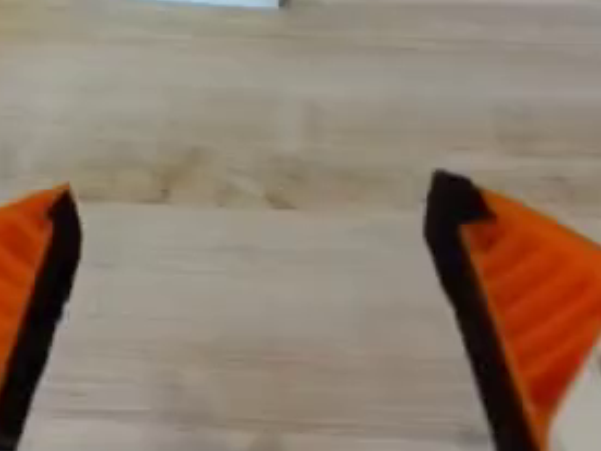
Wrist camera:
What is the distance between the camera and pixel 3,190 in centimetres?
Answer:
52.7
How far back from the lens is pixel 242,417 in centimetres?
Answer:
46.3
Camera-to-pixel 292,90 range in centimetres?
Answer:
57.7
From where this photo was taken, how far away is pixel 25,317 in centimetres?
Answer:
14.2
